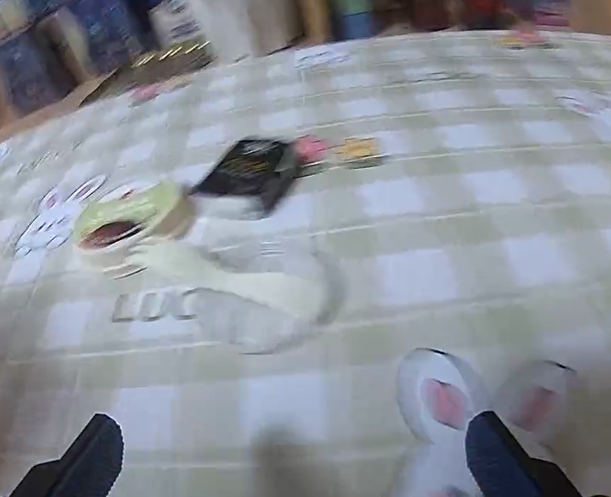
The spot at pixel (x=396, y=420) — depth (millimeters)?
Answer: 154 mm
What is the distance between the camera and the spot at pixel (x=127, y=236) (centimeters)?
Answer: 24.2 cm
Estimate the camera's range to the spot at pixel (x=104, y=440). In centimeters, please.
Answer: 9.1 cm
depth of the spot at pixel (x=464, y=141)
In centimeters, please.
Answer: 28.4 cm
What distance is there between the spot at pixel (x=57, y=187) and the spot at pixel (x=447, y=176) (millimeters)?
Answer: 331 mm
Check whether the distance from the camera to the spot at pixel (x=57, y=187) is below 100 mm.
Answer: no
